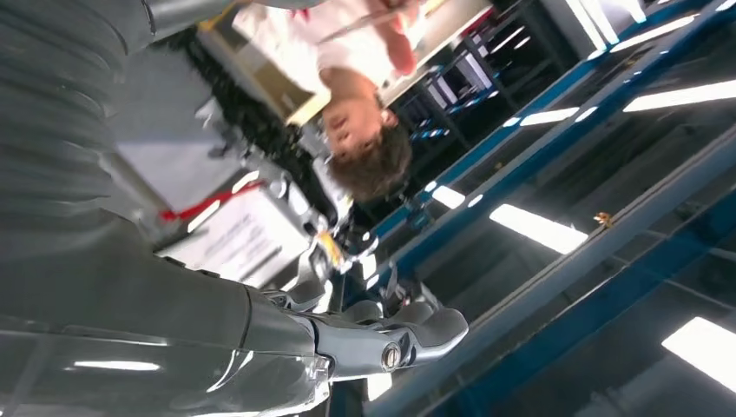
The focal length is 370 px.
[INFO] estimated depth of the spot at pixel (340, 115): 0.82 metres
[INFO] estimated depth of the spot at pixel (286, 184): 1.71 metres
[INFO] estimated depth of the spot at pixel (635, 294): 1.83 metres
